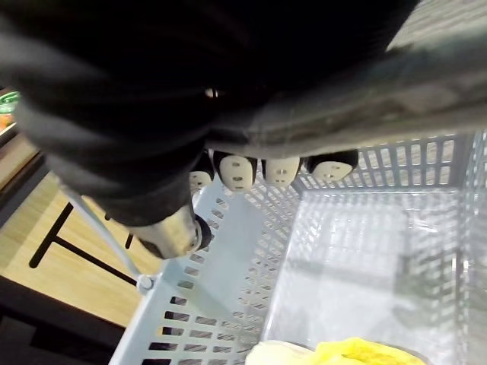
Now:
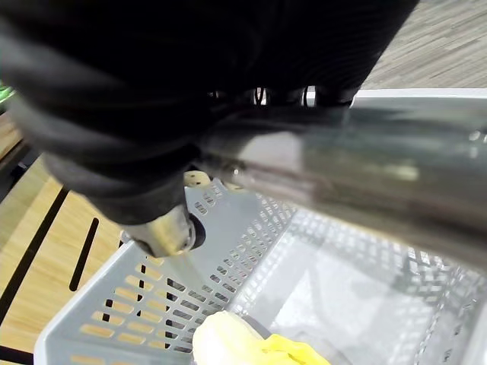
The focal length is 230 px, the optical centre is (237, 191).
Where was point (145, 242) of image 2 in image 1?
on the gripper
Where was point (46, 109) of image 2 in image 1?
on the gripper
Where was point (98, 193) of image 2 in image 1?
on the gripper
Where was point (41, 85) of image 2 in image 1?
on the gripper
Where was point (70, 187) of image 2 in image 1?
on the gripper
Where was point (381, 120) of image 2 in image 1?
on the gripper
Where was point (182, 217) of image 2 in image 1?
on the gripper
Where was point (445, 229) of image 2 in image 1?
on the gripper
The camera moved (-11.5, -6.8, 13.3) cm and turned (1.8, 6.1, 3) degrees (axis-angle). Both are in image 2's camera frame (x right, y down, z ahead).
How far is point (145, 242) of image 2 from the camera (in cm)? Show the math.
In image 1: it moves with the camera, so can't triangulate
Estimated depth ≈ 8.9 cm
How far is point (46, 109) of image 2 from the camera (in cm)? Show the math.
In image 1: it moves with the camera, so can't triangulate
Estimated depth ≈ 4.8 cm
